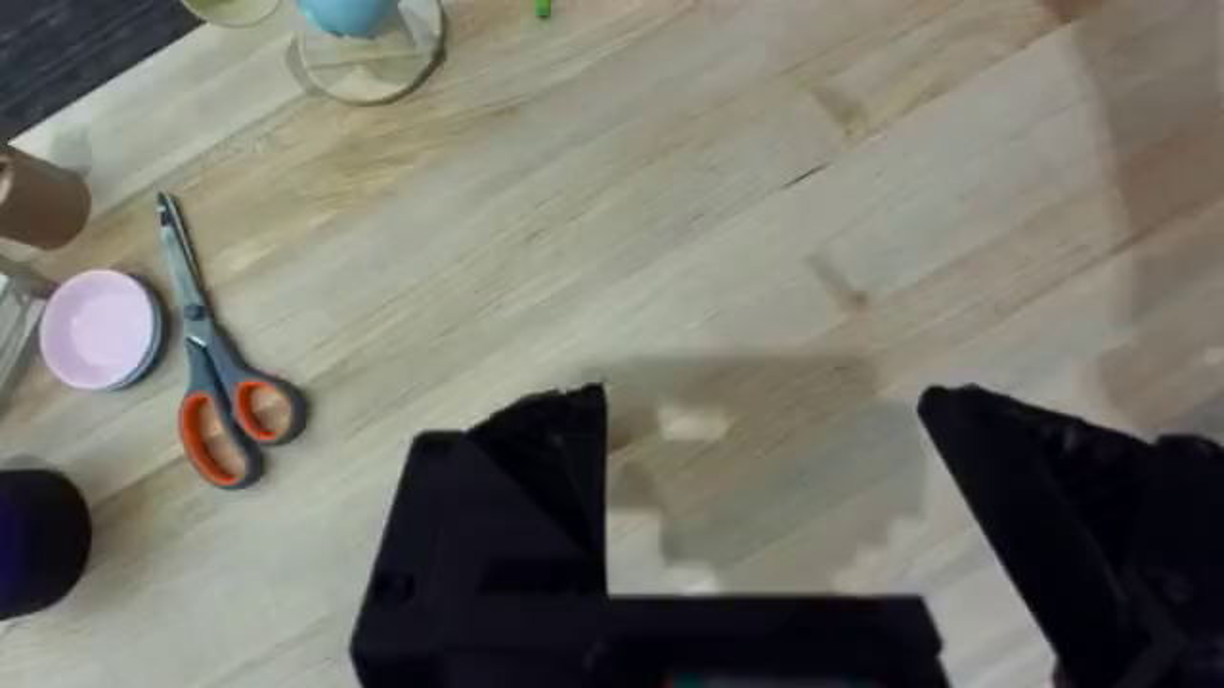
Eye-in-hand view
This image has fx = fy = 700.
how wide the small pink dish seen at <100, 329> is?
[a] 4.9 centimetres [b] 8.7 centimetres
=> [b]
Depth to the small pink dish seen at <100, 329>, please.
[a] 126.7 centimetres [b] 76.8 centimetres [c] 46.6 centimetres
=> [c]
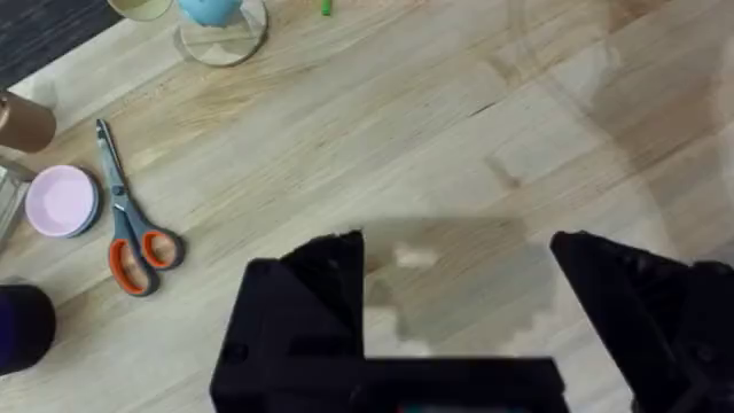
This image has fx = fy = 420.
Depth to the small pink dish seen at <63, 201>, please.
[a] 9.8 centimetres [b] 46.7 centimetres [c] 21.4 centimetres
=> [b]
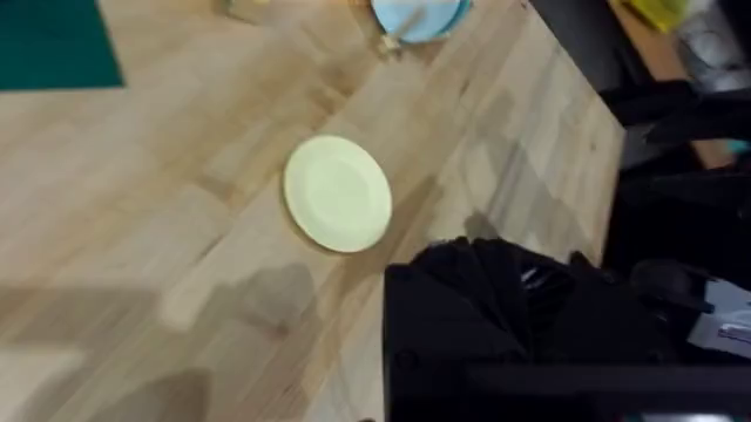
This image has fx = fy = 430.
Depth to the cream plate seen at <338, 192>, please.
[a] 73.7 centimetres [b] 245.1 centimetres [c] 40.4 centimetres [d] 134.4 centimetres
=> [c]
